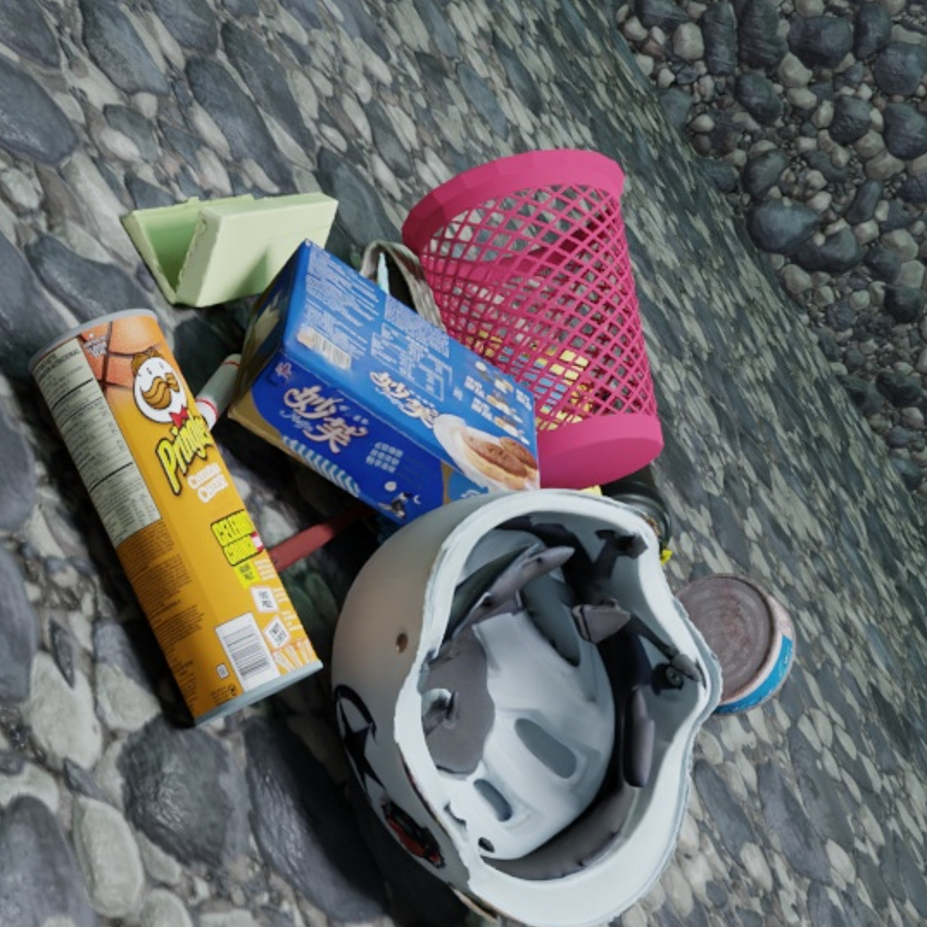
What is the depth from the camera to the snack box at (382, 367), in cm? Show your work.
Edges: (257, 302), (539, 485)
Real size parallel to the image plane: about 22.6 cm
Size in pixels = sqrt((539 - 257)^2 + (485 - 302)^2) = 336 px
Focal length: about 1580 px
Depth = focal length * real size / size in pixels = 1580 * 22.6 / 336 = 106.3 cm
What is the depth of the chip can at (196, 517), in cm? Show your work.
Edges: (85, 322), (259, 699)
Real size parallel to the image plane: about 22.5 cm
Size in pixels = sqrt((259 - 85)^2 + (699 - 322)^2) = 415 px
Depth = focal length * real size / size in pixels = 1580 * 22.5 / 415 = 85.7 cm
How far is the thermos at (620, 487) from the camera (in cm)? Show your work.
Edges: (652, 415), (666, 561)
Real size parallel to the image plane: about 14.0 cm
Size in pixels = sqrt((666 - 652)^2 + (561 - 415)^2) = 147 px
Depth = focal length * real size / size in pixels = 1580 * 14.0 / 147 = 150.5 cm
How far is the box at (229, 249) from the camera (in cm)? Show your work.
Edges: (123, 225), (337, 202)
Real size parallel to the image plane: about 15.1 cm
Size in pixels = sqrt((337 - 123)^2 + (225 - 202)^2) = 215 px
Depth = focal length * real size / size in pixels = 1580 * 15.1 / 215 = 111.0 cm
